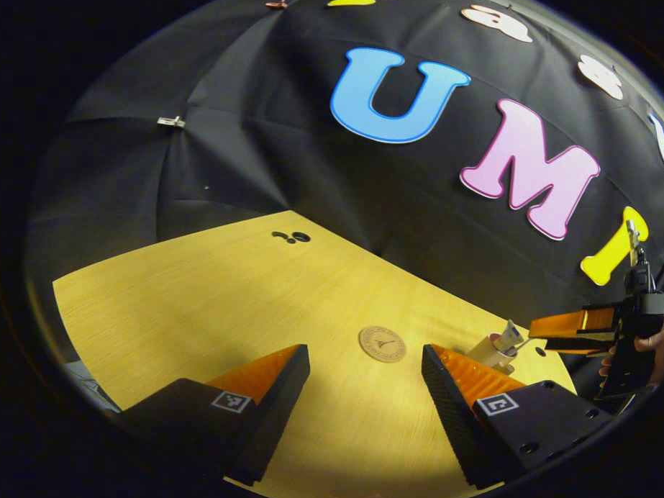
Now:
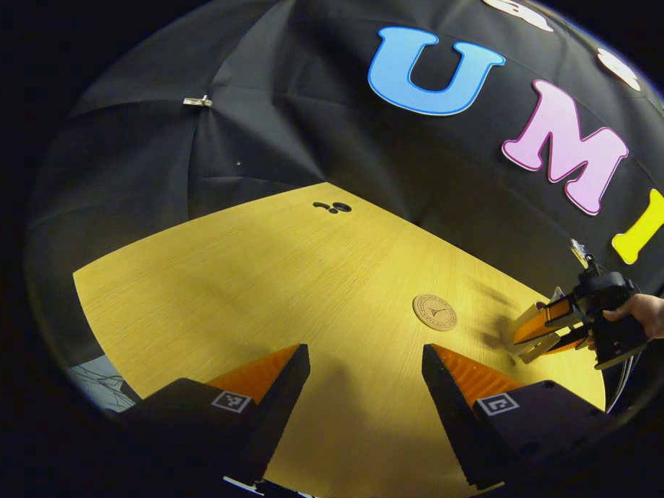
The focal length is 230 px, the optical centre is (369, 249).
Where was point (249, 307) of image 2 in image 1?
[197, 333]
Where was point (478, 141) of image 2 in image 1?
[437, 169]
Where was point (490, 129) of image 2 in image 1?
[449, 156]
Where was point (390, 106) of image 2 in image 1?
[351, 133]
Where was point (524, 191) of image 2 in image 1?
[484, 220]
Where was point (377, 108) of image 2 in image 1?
[339, 135]
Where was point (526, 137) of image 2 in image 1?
[487, 163]
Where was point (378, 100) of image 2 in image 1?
[339, 127]
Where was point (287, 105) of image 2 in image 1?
[254, 129]
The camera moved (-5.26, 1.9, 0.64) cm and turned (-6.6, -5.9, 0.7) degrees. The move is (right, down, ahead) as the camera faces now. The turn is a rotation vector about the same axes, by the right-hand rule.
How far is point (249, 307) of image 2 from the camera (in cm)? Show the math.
Same point in image 1: (197, 333)
Lens distortion: too large to triangulate
Depth: about 25.0 cm
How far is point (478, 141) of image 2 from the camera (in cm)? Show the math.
Same point in image 1: (437, 169)
Lens distortion: too large to triangulate
Depth: about 47.5 cm
